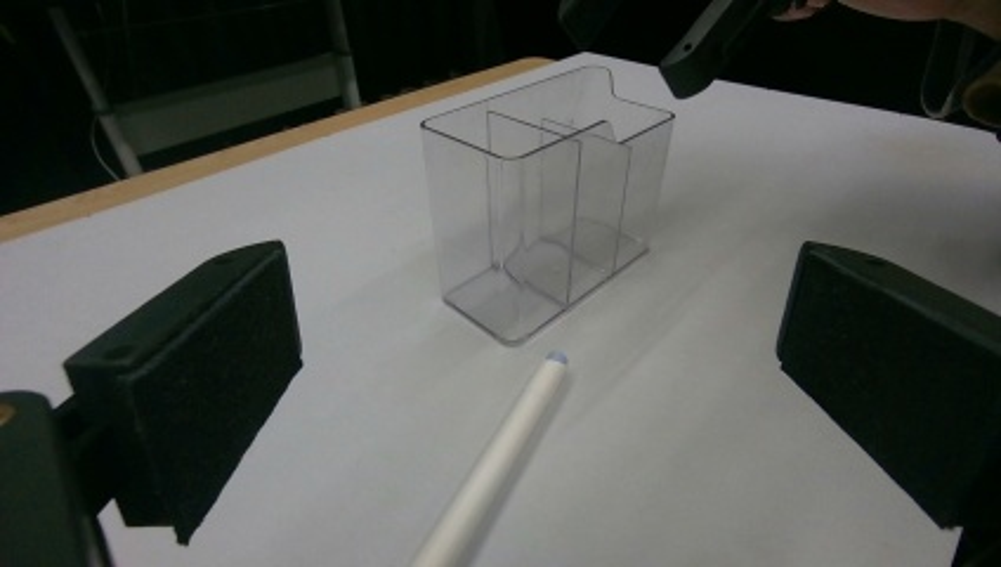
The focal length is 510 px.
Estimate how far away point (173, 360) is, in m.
0.06
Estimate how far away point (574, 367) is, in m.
0.25
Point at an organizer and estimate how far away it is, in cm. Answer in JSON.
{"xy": [546, 157], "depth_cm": 21.0}
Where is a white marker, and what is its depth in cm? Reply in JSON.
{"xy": [447, 546], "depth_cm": 17.3}
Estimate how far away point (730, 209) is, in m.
0.37
